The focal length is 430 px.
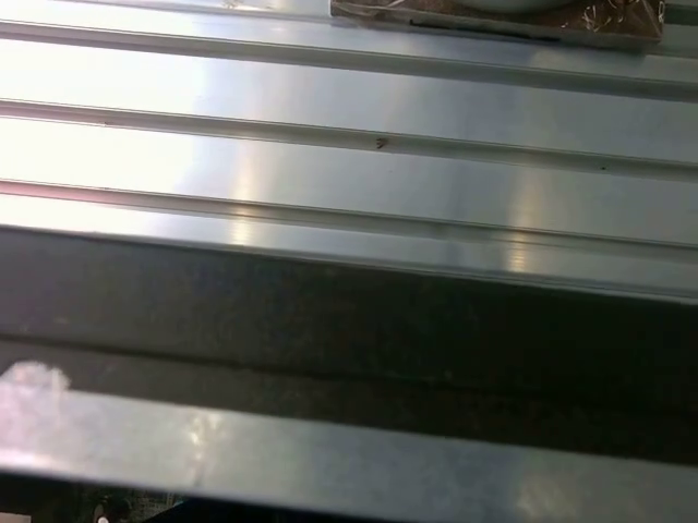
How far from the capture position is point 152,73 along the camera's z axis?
0.20 m

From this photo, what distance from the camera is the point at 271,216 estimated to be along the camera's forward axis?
215 mm

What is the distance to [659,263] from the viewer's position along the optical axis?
0.21 m

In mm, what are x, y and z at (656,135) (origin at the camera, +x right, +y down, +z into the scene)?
(153, -66, 212)

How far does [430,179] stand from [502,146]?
0.128 feet

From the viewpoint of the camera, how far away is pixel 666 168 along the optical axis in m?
0.21

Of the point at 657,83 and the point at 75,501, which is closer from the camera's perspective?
the point at 75,501

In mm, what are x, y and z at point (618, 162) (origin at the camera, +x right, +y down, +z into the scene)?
(135, -52, 212)

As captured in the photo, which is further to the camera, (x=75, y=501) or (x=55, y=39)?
(x=55, y=39)

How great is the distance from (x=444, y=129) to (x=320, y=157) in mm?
63

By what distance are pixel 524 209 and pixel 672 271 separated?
78 mm

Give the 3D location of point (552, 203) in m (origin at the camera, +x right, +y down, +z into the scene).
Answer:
(0.101, -0.032, 0.211)

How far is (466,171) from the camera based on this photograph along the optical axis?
21.2cm

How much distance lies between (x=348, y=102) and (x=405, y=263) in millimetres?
83

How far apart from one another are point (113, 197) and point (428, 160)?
154 mm

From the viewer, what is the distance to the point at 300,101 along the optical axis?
210mm

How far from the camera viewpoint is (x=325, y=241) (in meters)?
0.21

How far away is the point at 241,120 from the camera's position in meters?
0.21

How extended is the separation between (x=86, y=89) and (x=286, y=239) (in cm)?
11.9

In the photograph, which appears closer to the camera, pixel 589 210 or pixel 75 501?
pixel 75 501

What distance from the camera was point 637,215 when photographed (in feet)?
0.69
